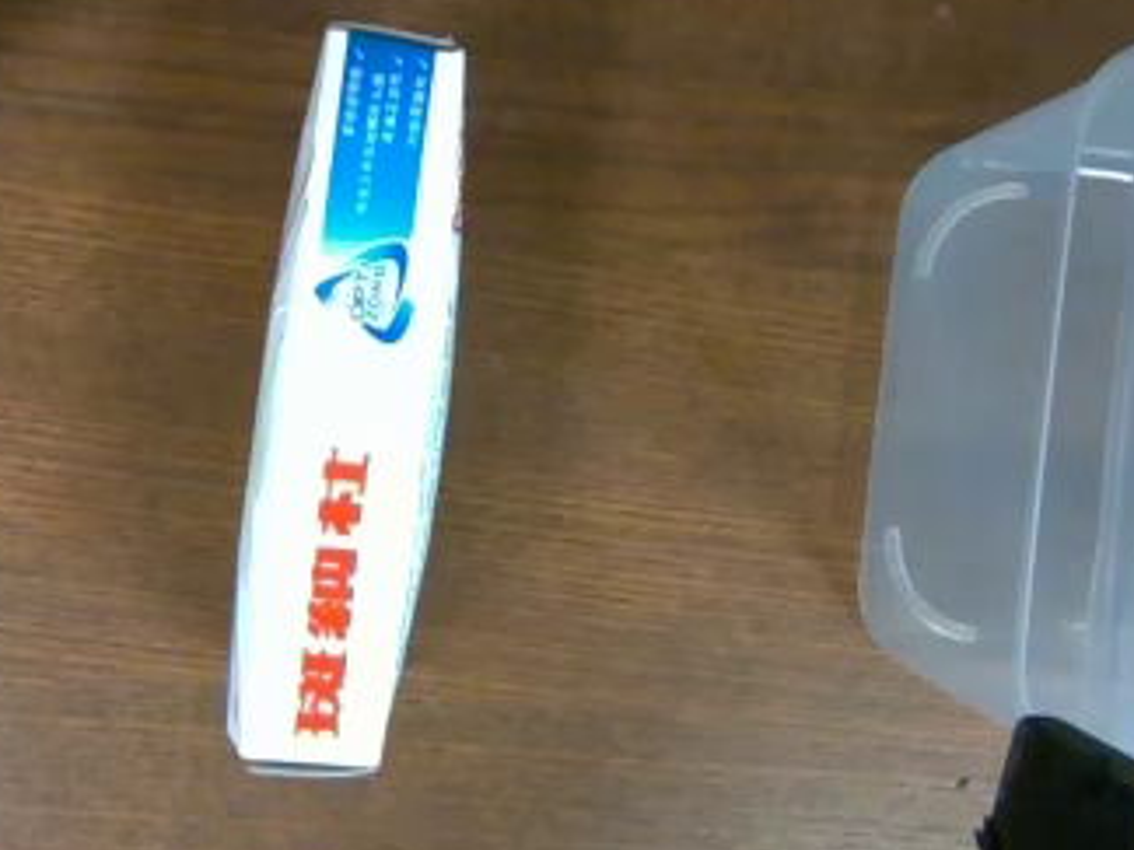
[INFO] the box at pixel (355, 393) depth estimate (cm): 18.7
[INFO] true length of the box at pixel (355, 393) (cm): 12.3
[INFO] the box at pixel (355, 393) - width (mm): 31
